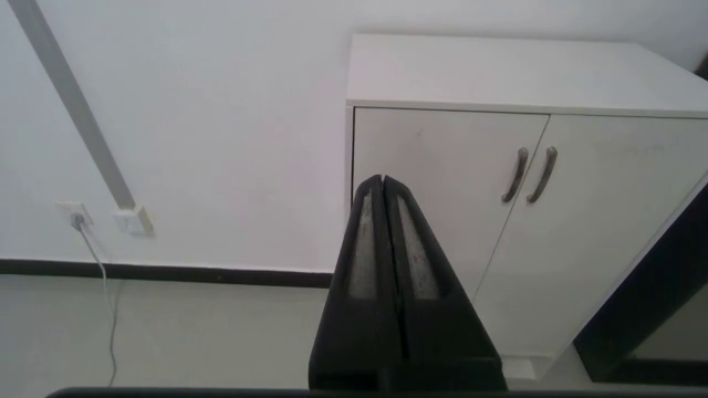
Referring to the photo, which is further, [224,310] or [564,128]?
[224,310]

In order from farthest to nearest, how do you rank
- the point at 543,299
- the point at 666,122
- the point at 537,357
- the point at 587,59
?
the point at 537,357 > the point at 543,299 > the point at 587,59 > the point at 666,122

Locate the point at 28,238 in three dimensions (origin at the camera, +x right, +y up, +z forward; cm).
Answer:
(-86.5, -9.3, 96.4)

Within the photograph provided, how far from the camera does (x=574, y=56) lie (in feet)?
1.777

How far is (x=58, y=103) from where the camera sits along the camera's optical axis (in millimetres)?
702

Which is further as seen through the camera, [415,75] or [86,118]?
[86,118]

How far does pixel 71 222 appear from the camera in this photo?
2.972 feet

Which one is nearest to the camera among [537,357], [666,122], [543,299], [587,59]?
[666,122]

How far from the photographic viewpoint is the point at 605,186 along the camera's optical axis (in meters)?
0.481

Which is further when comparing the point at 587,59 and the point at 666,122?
the point at 587,59

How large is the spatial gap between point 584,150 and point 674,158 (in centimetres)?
11.8

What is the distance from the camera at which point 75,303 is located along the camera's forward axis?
1001 millimetres

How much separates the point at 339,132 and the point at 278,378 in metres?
0.604

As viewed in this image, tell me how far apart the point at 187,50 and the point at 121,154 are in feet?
0.987

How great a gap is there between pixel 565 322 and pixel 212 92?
81.0 cm

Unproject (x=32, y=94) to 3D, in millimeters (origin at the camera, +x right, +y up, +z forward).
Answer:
(-614, 210, 695)

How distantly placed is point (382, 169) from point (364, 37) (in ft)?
0.862

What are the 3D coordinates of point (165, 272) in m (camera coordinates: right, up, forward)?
(-0.528, -0.196, 1.024)

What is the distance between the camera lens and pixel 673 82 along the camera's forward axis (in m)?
0.475

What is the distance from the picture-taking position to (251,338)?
37.17 inches

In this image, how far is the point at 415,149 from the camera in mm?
446

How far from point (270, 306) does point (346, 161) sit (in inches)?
26.93

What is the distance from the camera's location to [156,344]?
0.929 meters
